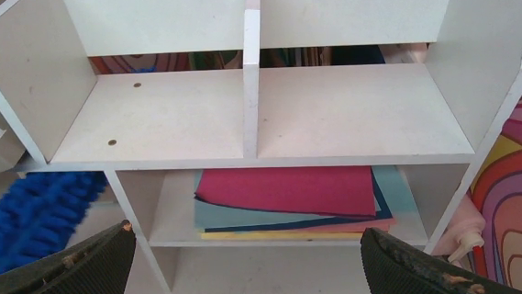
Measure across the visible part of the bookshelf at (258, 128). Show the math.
True size ≈ 38.3 cm
Edges: (13, 128), (500, 128)
Size in the image = 500 − 13 = 487 px
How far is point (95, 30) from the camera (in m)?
0.366
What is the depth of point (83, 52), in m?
0.378
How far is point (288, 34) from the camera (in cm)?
36.2
